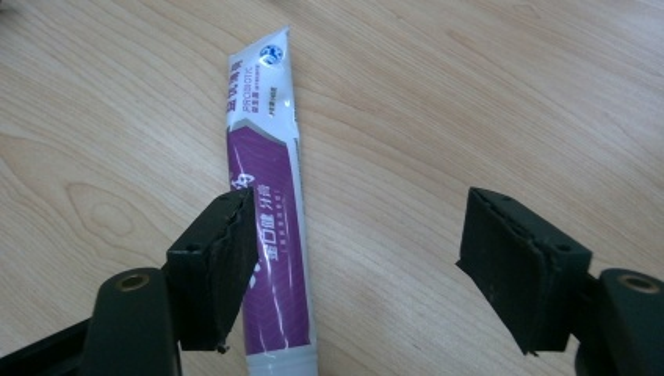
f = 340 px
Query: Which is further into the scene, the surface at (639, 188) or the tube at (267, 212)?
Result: The surface at (639, 188).
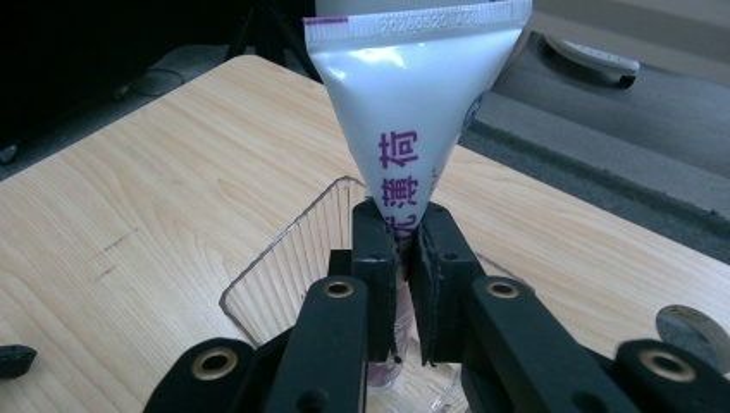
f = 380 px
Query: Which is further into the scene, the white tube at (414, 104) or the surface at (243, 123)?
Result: The surface at (243, 123).
